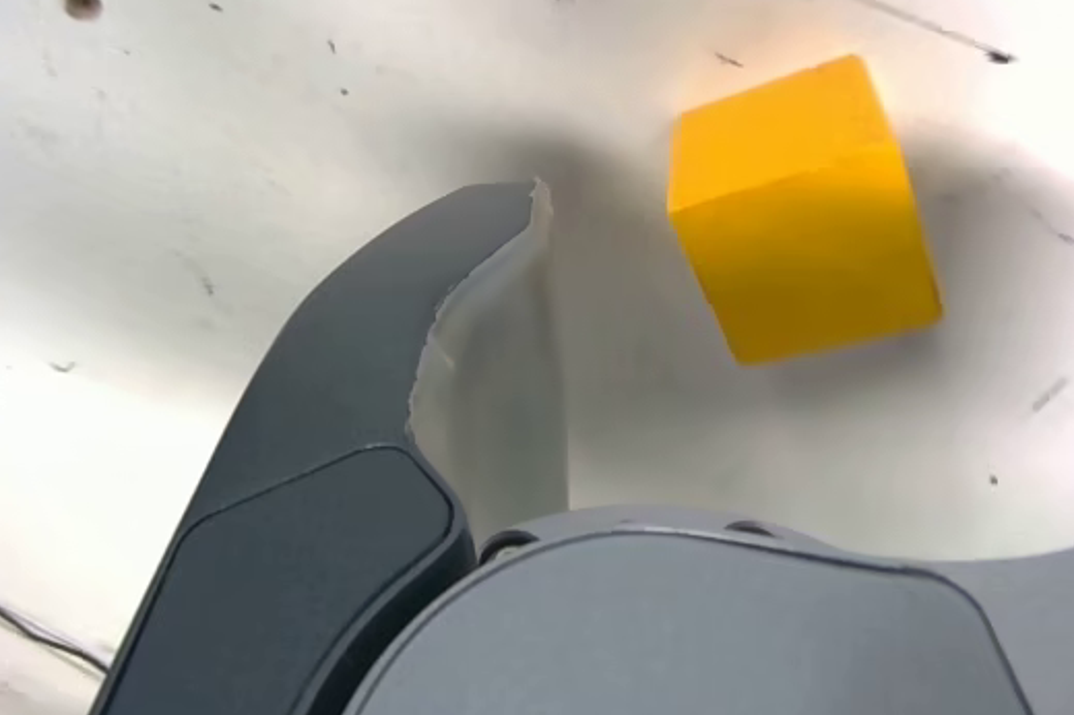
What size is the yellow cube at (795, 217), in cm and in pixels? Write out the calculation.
Physical size ≈ 5.4 cm
Edges: (753, 90), (838, 345)
Size in the image = √((838 − 753)² + (345 − 90)²) = 269 px
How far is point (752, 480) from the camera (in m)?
0.24
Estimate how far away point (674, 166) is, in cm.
16.0
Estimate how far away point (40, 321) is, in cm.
25.6
